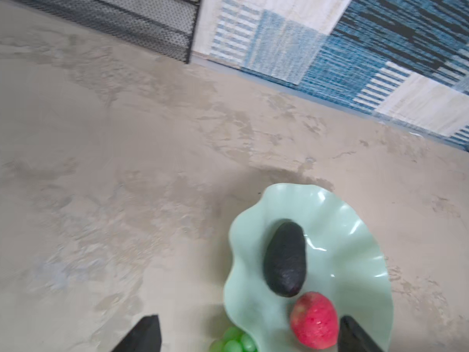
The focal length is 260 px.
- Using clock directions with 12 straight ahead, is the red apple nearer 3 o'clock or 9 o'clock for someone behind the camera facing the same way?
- 3 o'clock
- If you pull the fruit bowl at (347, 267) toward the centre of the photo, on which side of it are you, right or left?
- left
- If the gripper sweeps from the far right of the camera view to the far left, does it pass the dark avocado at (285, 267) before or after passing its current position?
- before
